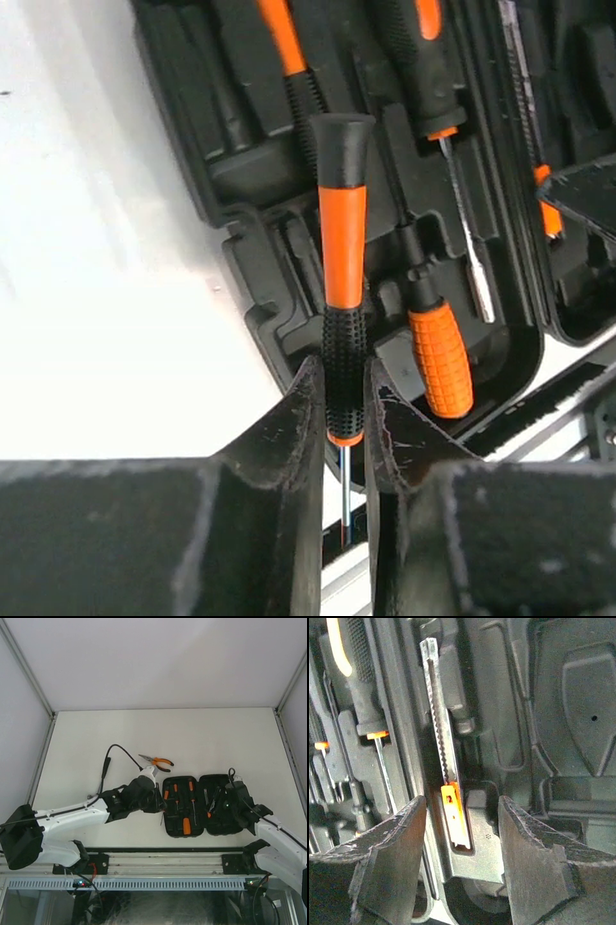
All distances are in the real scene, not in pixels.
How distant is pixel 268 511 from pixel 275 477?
0.068ft

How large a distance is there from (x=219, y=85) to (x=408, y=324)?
136mm

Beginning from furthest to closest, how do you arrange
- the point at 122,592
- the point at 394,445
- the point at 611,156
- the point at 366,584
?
the point at 366,584
the point at 611,156
the point at 394,445
the point at 122,592

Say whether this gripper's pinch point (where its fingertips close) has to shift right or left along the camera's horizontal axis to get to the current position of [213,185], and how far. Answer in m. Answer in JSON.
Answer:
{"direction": "left", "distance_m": 0.045}

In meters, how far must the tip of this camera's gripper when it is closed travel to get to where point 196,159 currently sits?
0.09

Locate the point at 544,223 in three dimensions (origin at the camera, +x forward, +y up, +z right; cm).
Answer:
(25.9, 4.6, 12.8)

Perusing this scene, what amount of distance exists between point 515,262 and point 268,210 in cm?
13.9

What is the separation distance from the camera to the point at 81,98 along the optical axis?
0.19 m

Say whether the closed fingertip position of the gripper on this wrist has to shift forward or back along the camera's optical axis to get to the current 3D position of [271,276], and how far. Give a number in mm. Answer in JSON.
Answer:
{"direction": "forward", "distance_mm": 49}

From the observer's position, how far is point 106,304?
20.4cm

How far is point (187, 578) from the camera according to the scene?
0.03 m

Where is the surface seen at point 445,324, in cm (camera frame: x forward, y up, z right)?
(24.4, -0.9, 6.9)

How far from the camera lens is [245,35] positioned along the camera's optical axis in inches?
7.27

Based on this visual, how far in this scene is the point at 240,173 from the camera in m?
0.19

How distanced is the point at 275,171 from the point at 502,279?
0.448ft

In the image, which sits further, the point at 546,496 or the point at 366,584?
the point at 366,584

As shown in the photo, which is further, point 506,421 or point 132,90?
point 506,421

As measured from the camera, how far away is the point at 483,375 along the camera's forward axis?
0.27 m

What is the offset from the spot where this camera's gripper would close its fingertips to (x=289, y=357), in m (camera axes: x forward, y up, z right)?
(0.067, -0.002, -0.019)

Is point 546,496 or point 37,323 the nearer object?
point 546,496

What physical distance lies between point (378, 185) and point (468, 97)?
63 millimetres

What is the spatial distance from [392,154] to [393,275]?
5.6cm

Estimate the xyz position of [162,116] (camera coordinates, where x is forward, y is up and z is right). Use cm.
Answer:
(18.3, 6.9, -5.2)

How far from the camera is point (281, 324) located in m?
0.20

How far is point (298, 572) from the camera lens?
0.07 metres

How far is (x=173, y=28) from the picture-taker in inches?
6.92

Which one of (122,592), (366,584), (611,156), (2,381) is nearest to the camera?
(122,592)
